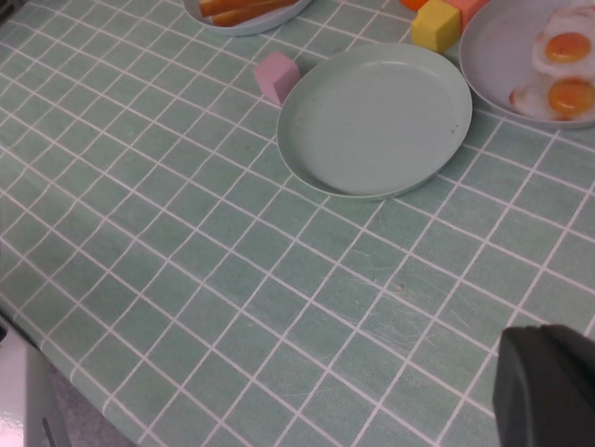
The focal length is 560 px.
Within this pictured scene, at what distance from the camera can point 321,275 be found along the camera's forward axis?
19.07 inches

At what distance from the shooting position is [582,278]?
42.2 cm

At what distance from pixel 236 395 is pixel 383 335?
0.416 ft

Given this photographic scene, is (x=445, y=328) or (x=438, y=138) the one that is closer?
(x=445, y=328)

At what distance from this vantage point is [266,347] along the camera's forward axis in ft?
1.519

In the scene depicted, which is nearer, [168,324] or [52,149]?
[168,324]

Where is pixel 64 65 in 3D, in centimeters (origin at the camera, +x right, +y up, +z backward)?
(-30.3, 20.5, -74.7)

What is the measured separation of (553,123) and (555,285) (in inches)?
5.71

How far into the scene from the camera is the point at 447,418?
397 mm

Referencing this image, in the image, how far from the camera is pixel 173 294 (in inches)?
20.34

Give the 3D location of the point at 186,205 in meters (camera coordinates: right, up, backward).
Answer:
(-0.111, 0.018, -0.567)

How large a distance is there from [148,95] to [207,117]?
0.094 meters

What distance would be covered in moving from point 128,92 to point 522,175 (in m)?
0.459

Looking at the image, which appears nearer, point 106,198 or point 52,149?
point 106,198

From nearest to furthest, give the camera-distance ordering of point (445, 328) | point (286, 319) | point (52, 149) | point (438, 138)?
point (445, 328) < point (286, 319) < point (438, 138) < point (52, 149)

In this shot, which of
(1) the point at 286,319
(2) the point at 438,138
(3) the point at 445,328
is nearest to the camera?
(3) the point at 445,328

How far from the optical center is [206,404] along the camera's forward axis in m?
0.453

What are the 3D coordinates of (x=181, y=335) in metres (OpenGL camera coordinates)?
(-0.101, -0.098, -0.492)

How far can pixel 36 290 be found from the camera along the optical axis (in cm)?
56.4

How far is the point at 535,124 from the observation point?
498mm

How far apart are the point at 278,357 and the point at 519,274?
20.2 cm

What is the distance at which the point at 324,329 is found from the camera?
457mm

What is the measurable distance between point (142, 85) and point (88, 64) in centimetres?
10.3
